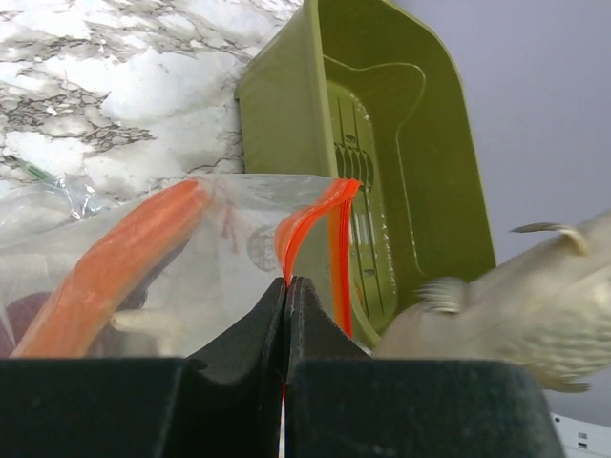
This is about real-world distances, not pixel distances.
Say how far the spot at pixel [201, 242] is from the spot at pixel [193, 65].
31.0 cm
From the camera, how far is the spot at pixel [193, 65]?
47.1 cm
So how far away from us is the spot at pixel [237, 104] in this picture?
50.1 cm
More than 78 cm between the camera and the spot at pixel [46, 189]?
No
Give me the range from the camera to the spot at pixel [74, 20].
39.0 cm
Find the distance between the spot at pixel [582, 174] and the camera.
66.4 cm
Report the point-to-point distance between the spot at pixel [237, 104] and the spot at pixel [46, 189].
23.8 cm
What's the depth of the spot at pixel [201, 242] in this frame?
23.8 cm
